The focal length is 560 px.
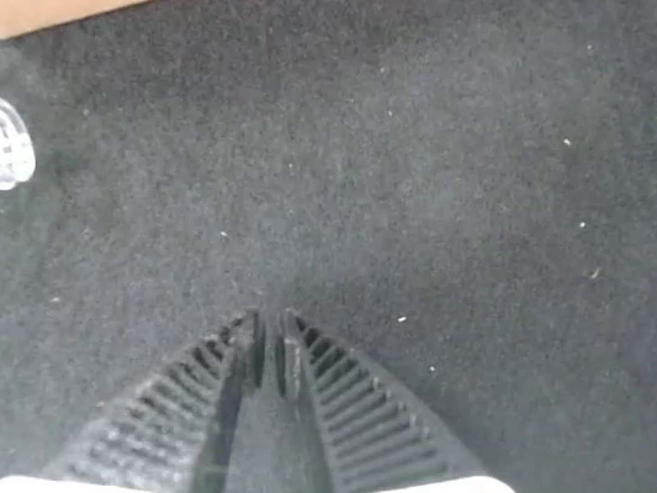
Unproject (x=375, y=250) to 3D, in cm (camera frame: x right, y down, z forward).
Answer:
(1.2, 0.1, 14.0)

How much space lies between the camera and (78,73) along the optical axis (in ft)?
0.511

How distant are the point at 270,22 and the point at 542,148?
0.082 metres

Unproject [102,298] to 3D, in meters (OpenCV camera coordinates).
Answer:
(-0.056, 0.013, 0.138)

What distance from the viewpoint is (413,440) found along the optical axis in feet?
0.298

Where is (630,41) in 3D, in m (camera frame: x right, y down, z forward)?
(0.082, -0.056, 0.156)

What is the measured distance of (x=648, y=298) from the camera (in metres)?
0.143

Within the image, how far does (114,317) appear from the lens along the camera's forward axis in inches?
5.39

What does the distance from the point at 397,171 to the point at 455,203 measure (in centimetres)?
1.7

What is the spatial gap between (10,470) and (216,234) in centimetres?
7.3

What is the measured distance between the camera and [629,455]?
0.430 ft

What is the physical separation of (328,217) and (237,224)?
2.3 cm

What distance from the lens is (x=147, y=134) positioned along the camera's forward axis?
15.3 cm

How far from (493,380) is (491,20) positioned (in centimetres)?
9.8

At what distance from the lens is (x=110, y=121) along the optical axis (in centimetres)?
15.4

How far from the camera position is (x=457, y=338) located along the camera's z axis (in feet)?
0.444

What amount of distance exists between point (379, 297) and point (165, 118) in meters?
0.077

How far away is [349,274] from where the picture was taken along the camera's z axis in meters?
0.139
